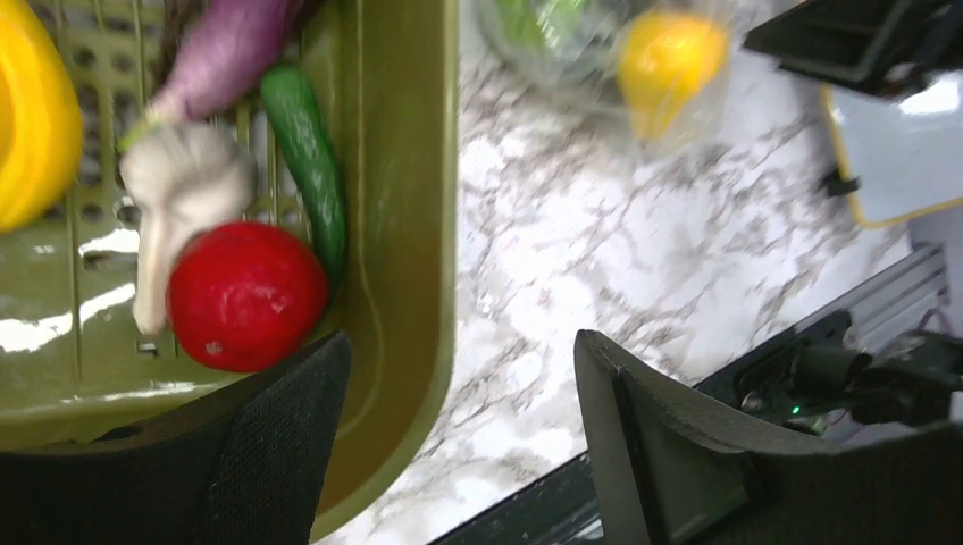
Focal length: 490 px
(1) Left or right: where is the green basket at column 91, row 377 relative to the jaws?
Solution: left
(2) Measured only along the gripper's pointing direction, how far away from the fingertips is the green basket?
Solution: approximately 1.7 inches
